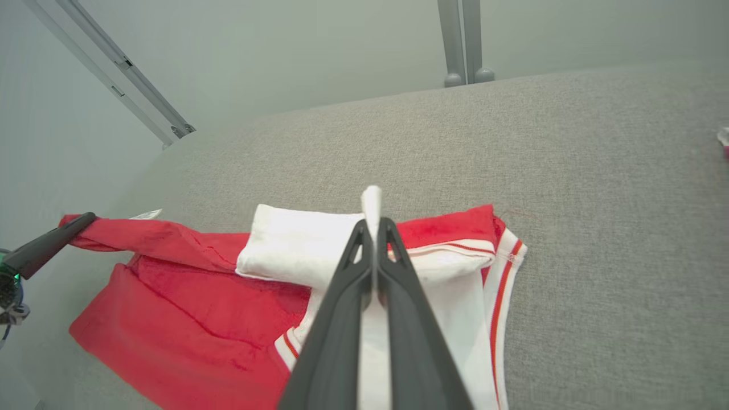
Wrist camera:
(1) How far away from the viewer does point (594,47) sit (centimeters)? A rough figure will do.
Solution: It's roughly 50 cm from the lens.
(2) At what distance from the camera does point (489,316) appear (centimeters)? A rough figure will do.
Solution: The depth is 17 cm.
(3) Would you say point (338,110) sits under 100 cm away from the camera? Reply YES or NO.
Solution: YES.
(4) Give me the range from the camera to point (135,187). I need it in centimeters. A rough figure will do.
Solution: 51 cm, roughly.
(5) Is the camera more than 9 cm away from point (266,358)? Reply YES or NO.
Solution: YES.
